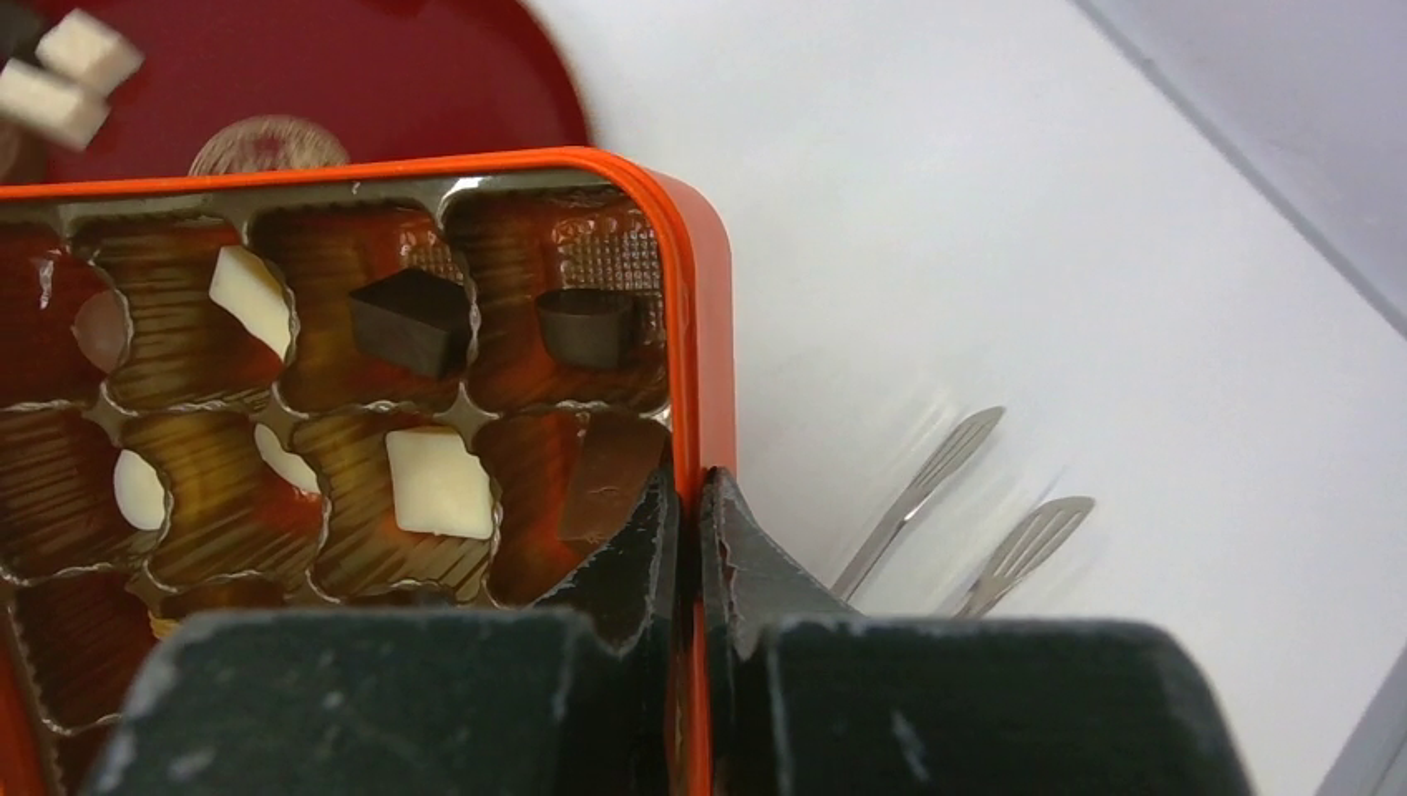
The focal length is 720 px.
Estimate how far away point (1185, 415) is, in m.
0.393
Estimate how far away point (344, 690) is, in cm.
3.2
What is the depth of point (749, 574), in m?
0.089
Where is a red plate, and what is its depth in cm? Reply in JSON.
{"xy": [427, 78], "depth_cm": 35.7}
